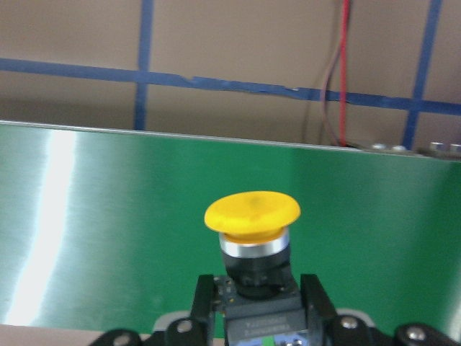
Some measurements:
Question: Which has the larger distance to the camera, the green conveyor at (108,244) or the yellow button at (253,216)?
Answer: the green conveyor

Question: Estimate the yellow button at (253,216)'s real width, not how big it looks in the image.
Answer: 42 millimeters

